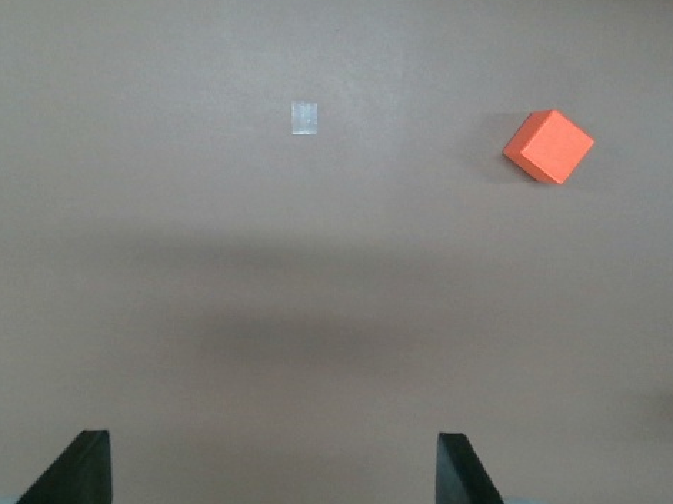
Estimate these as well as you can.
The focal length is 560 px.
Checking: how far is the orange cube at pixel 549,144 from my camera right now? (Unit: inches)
19.5in
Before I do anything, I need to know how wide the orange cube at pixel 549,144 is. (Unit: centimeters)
6.1cm
